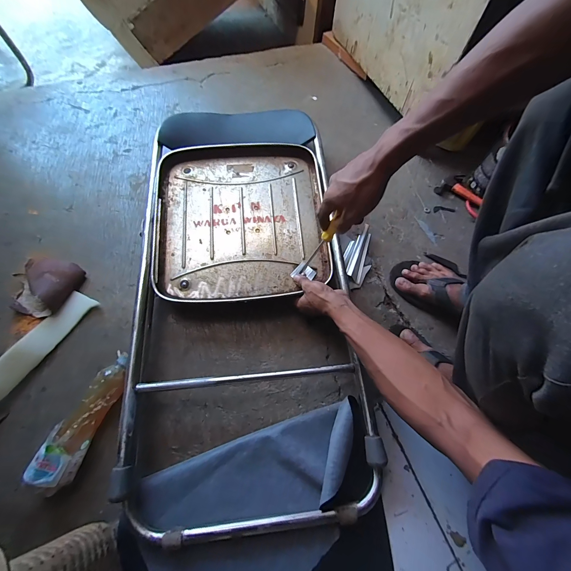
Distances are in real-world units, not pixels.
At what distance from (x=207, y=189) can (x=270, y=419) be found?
1.702 feet

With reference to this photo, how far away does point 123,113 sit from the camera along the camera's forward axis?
80.4 cm

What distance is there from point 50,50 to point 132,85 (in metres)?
0.689

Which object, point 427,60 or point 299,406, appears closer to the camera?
point 299,406

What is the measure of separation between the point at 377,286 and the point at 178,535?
22.73 inches

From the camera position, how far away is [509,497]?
212 millimetres

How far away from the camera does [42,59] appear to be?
3.638 feet

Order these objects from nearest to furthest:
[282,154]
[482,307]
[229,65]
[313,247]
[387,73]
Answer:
[482,307]
[313,247]
[282,154]
[387,73]
[229,65]

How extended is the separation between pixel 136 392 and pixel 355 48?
1145mm

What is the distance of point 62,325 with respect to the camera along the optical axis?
21.38 inches

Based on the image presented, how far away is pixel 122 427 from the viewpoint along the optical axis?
431mm

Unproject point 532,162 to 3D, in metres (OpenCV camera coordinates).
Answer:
(0.291, -0.145, 0.316)

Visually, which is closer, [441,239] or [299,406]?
[299,406]

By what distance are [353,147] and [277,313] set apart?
570mm

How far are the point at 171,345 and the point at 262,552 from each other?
0.369 metres

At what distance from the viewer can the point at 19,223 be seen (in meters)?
0.642

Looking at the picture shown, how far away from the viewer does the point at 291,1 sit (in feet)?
3.608

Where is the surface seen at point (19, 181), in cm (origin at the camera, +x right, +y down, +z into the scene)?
(-69.0, -26.9, 69.4)

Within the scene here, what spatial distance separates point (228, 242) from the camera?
590 millimetres

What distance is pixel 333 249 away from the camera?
564 mm

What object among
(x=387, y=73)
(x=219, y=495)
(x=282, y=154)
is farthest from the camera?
(x=387, y=73)

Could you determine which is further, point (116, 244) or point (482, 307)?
point (116, 244)

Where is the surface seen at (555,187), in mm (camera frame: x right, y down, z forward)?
(301, -110, 299)
